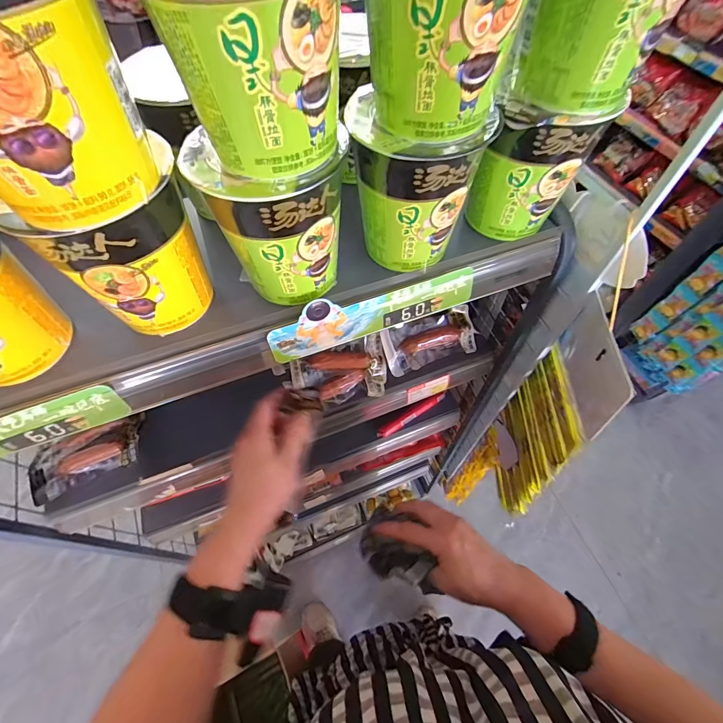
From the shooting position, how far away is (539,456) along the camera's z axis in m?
0.537

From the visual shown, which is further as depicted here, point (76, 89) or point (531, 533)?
point (531, 533)

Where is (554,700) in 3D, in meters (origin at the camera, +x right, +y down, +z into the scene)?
(0.134, 0.236, 0.253)

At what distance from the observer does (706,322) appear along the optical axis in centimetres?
110.3

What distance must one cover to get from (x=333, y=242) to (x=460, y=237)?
6.16 inches

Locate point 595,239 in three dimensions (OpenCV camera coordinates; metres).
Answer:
(0.232, -0.121, 0.362)

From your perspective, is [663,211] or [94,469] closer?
[94,469]

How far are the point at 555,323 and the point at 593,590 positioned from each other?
139.2cm

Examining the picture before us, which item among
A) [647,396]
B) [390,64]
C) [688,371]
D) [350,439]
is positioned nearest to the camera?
[390,64]

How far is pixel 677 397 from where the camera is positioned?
1525mm

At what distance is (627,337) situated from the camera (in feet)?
4.637

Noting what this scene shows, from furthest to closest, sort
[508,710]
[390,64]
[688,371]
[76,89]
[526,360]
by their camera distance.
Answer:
[688,371], [526,360], [508,710], [390,64], [76,89]

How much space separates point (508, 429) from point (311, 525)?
2.592 feet

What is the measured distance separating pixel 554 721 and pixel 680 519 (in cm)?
150.6

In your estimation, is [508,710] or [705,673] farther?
[705,673]

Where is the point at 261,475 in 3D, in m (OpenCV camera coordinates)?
(-0.094, 0.108, 0.343)

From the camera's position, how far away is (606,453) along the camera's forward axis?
1.342m

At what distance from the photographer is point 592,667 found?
1.100 ft

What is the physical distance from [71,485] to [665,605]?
183.4cm

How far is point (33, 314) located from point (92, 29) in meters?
0.194

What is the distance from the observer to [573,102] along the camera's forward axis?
243 mm

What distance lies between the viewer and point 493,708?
0.251 metres

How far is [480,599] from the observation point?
14.53 inches
